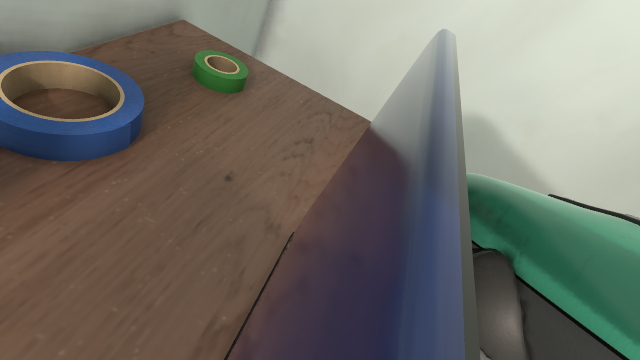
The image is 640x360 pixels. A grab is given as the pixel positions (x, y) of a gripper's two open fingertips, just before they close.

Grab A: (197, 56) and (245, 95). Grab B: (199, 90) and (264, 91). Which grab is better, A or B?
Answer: A

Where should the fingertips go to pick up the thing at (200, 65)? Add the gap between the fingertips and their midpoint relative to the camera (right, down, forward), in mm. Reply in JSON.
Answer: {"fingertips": [[183, 63], [253, 85]], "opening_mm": 83, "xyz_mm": [-120, -125, 431]}

